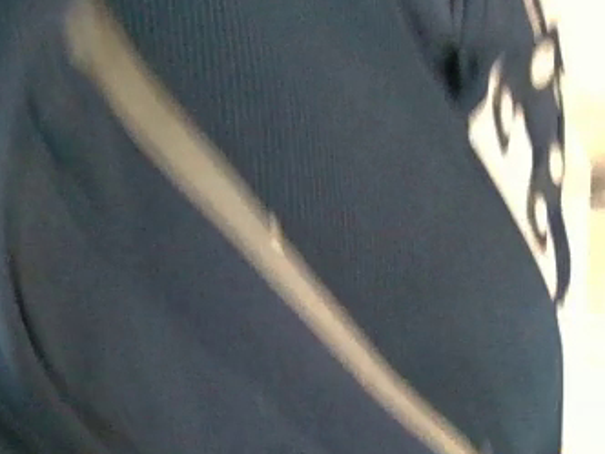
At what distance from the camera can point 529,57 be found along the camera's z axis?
0.309m

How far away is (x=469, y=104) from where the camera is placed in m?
0.256

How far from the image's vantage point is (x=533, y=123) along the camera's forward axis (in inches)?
12.57

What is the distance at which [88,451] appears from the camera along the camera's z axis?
137 mm

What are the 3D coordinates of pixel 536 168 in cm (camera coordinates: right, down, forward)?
(10.7, -2.6, 32.7)

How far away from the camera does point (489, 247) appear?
0.250 metres

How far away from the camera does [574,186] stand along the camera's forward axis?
0.804 metres

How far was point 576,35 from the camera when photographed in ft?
2.170

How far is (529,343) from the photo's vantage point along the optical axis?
10.71 inches

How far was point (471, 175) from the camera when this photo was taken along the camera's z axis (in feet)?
0.796
